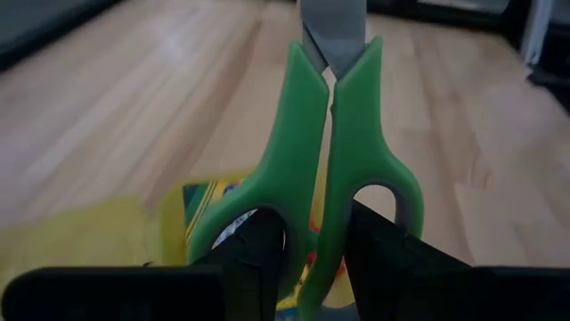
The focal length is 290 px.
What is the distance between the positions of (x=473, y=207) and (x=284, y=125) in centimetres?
26.3

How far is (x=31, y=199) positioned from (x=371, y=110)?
0.899ft

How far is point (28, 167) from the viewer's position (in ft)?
0.815

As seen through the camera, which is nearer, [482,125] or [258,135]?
[258,135]

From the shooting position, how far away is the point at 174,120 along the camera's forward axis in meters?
0.308

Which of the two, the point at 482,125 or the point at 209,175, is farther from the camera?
the point at 482,125

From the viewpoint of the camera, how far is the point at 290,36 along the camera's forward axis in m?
0.475

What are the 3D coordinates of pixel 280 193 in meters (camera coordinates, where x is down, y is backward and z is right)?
(0.009, -0.085, -0.002)

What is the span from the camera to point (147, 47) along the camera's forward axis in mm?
406

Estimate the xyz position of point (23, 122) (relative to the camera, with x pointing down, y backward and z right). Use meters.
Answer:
(-0.041, -0.283, -0.261)

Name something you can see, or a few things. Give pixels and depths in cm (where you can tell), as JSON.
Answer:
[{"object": "blades", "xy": [334, 26], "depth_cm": 7.8}, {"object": "green-handled scissors", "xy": [333, 153]}, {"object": "green handles", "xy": [297, 201], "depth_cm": 8.5}]

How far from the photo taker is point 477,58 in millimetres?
489

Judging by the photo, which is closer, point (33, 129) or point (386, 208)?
point (386, 208)

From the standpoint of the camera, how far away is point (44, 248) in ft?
0.663

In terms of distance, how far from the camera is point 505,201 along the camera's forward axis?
27.8 cm

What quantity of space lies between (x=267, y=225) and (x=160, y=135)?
0.815 ft

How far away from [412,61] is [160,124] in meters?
0.385

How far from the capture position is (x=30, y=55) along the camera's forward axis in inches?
14.33
